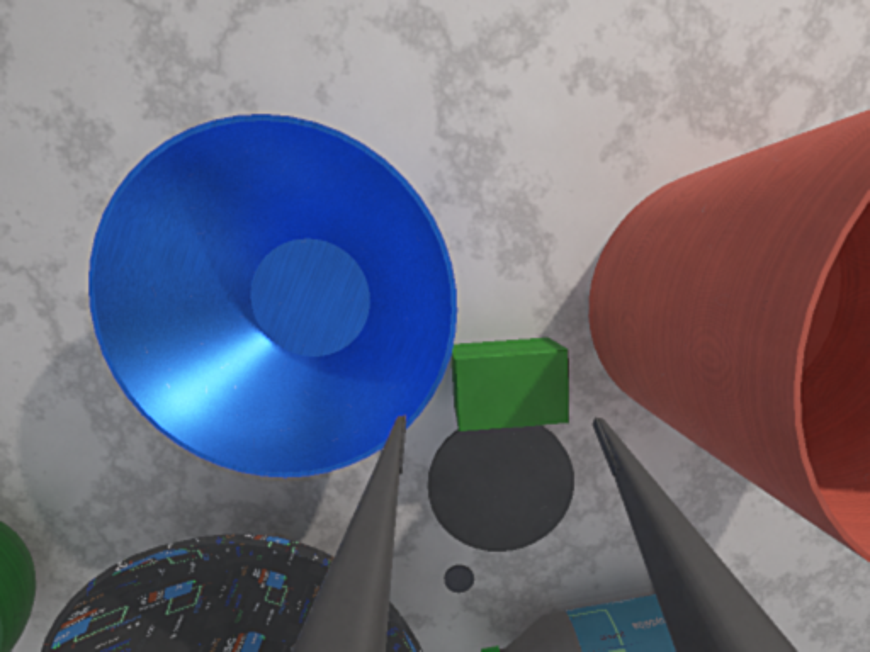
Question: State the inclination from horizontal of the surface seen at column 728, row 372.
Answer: About 90 degrees.

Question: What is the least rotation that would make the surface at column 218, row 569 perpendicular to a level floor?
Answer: About 48 degrees.

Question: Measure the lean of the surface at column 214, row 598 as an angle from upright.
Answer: About 48 degrees.

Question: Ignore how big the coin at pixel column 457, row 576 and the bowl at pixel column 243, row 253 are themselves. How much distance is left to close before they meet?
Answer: About 6 inches.

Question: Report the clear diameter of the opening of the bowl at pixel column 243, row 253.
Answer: About 7 inches.

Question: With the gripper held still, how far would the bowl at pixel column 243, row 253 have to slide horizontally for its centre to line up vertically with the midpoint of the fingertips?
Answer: About 4 inches.

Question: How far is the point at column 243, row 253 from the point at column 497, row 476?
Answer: About 9 inches.

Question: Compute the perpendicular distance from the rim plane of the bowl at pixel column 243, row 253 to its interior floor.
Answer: About 2 inches.

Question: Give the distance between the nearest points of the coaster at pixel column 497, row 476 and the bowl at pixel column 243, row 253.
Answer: About 3 inches.

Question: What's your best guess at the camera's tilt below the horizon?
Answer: About 80 degrees.

